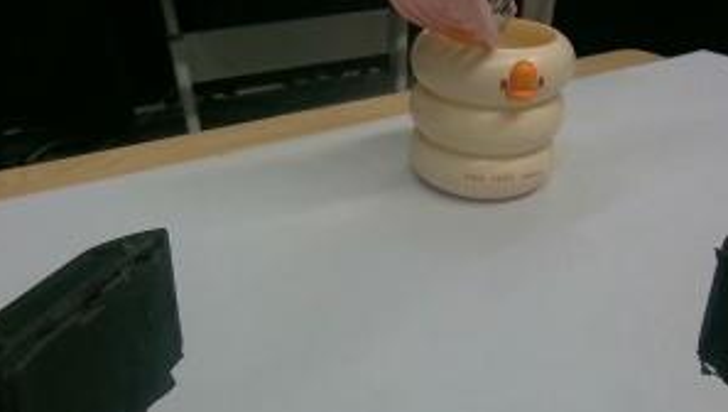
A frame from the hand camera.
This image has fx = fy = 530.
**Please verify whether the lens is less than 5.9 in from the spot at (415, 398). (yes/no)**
No

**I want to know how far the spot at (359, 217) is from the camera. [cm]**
The camera is 34.2 cm from the spot at (359, 217).

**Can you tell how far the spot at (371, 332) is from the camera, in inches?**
Close to 10.0 in.

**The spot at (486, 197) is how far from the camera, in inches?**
I'd estimate 13.6 in.

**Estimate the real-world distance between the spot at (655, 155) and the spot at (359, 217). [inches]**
That's roughly 9.7 in.

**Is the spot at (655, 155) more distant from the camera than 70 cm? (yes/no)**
No

